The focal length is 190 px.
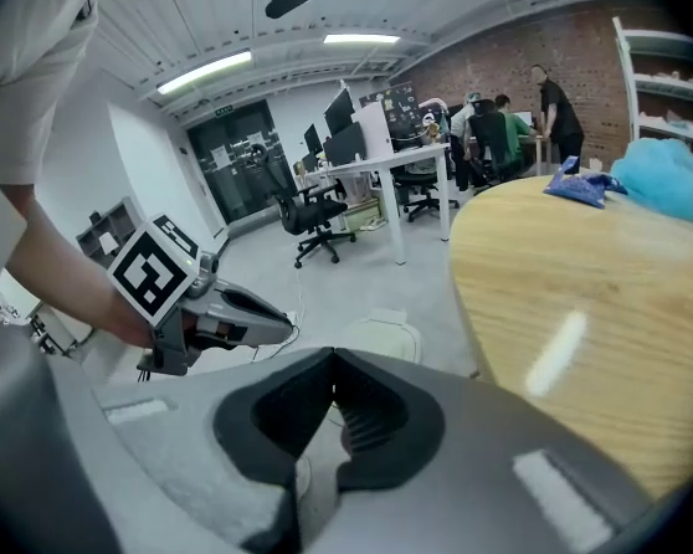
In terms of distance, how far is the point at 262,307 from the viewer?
0.726 ft

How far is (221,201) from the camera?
3454 millimetres

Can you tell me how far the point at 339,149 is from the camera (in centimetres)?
131.3

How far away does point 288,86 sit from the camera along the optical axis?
8.168 feet

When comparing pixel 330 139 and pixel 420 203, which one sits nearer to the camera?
pixel 330 139

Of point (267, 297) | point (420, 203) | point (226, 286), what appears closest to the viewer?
point (226, 286)

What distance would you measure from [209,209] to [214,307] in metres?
4.02

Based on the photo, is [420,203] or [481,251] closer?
[481,251]

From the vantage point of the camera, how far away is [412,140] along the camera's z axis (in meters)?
1.06

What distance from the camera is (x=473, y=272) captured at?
0.12 meters

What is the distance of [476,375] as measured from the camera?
0.61 meters

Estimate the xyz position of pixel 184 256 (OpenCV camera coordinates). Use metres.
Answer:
(-0.133, -0.014, 0.122)

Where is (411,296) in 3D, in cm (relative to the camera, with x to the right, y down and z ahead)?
(39.0, 11.8, 110.4)

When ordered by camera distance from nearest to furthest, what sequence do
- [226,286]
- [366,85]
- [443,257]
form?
1. [226,286]
2. [443,257]
3. [366,85]

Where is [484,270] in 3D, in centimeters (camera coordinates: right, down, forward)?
(10.2, -0.3, 12.2)

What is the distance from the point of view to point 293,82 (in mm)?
2475

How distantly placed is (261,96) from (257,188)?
207.2 centimetres

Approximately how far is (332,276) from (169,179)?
8.799ft

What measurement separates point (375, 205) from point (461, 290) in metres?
2.14

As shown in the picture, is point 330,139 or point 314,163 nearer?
point 330,139

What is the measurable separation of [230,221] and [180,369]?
4.55m

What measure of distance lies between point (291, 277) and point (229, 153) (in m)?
3.63

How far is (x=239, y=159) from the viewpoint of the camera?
3.21 metres
